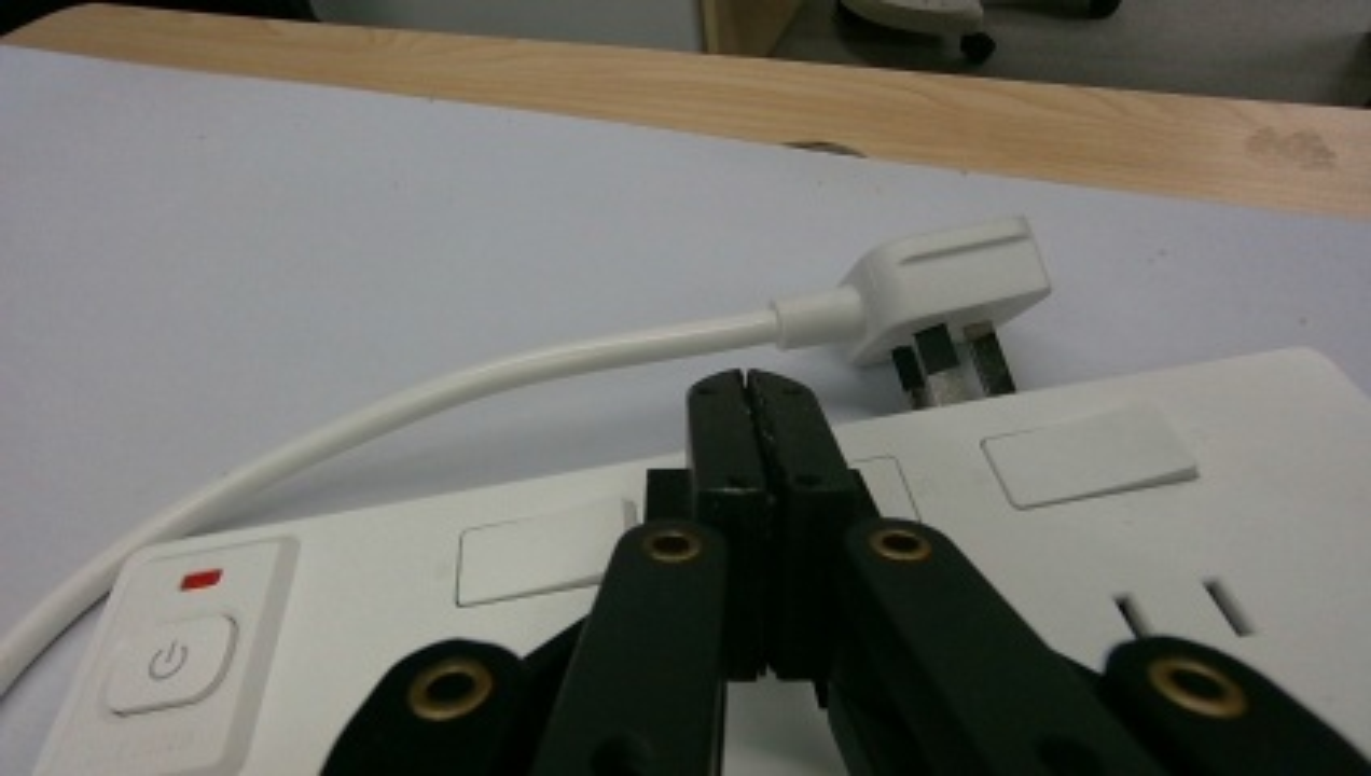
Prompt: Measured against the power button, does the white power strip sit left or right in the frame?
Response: right

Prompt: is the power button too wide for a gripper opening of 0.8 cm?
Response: yep

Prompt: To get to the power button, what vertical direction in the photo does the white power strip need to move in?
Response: down

